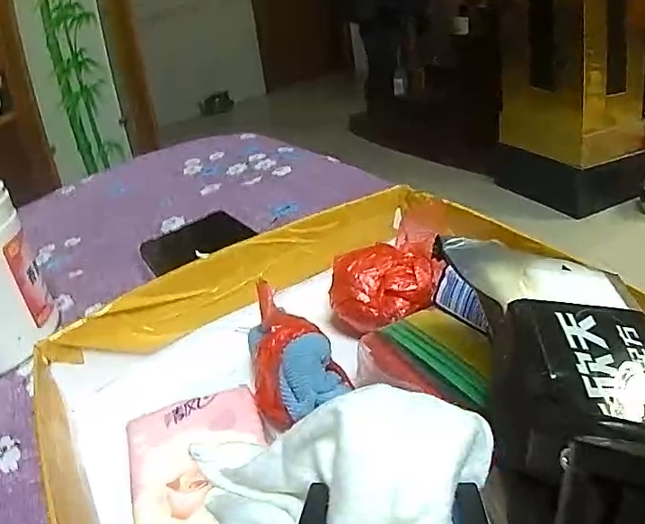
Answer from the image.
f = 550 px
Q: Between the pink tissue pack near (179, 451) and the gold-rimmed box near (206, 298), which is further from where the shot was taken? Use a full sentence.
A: From the camera's viewpoint, the farther of the gold-rimmed box near (206, 298) and the pink tissue pack near (179, 451) is the gold-rimmed box.
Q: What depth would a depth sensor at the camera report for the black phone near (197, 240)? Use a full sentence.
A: The camera sees the black phone near (197, 240) at a depth of 40.1 centimetres.
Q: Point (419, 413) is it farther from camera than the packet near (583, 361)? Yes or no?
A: no
